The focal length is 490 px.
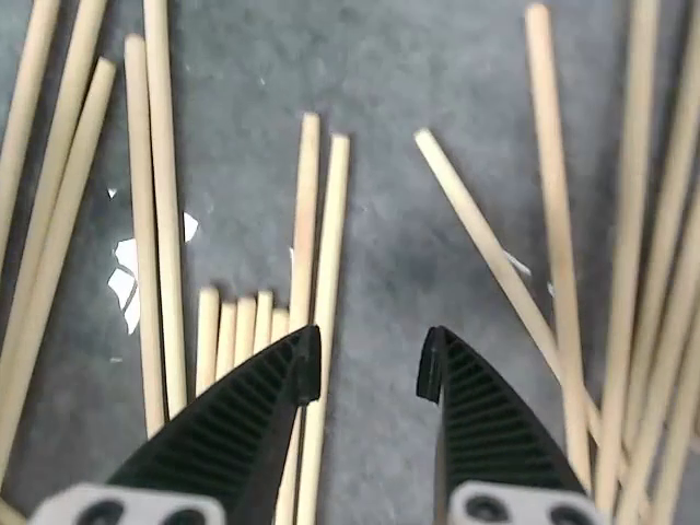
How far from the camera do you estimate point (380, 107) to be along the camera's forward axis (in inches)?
5.20

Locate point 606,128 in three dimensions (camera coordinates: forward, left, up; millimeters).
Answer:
(131, -65, 36)

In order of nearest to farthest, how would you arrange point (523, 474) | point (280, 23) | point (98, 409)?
1. point (523, 474)
2. point (280, 23)
3. point (98, 409)

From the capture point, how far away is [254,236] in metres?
0.143

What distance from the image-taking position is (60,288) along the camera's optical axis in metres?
0.149

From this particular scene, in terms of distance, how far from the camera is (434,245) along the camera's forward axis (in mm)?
141

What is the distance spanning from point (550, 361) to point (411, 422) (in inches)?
1.83

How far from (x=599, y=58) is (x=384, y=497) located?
5.72 inches

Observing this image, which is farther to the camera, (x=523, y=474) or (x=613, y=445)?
(x=613, y=445)

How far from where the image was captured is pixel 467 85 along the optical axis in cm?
13.0

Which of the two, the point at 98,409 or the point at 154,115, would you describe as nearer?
the point at 154,115

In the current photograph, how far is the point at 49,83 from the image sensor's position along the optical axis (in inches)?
5.27

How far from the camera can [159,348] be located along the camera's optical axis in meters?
0.152

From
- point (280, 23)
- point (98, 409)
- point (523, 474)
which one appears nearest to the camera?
point (523, 474)

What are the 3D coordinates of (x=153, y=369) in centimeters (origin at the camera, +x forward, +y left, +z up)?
(15.2, 6.3, -3.3)

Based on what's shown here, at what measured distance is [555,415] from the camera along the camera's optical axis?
15.4 centimetres

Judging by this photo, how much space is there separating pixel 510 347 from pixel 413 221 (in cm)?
4.8

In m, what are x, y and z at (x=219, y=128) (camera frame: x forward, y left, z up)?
(0.135, 0.038, 0.037)

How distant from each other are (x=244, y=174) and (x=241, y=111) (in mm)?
17

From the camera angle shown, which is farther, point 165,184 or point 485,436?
point 165,184

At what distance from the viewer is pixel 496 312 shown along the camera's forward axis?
0.146 metres

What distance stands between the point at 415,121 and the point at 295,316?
6.5 centimetres

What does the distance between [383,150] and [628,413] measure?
0.360 feet
